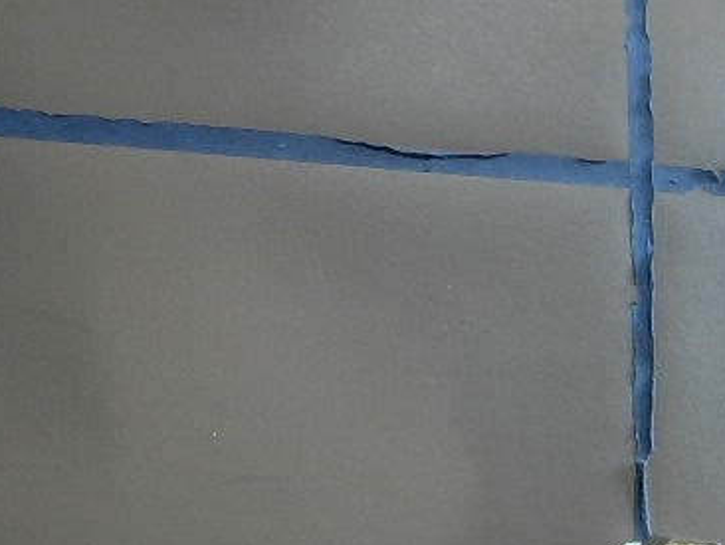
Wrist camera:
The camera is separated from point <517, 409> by 330 millimeters.
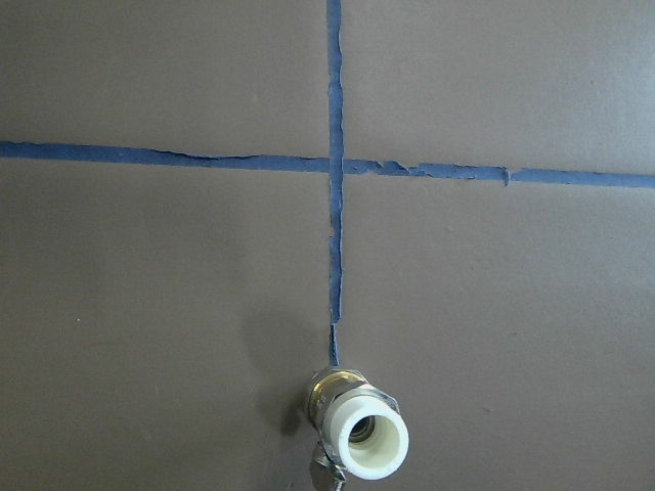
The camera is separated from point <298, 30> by 322 millimeters.
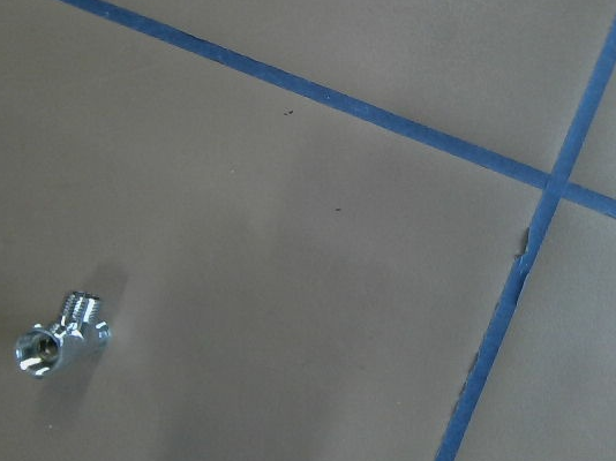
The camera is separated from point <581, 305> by 299 millimeters.
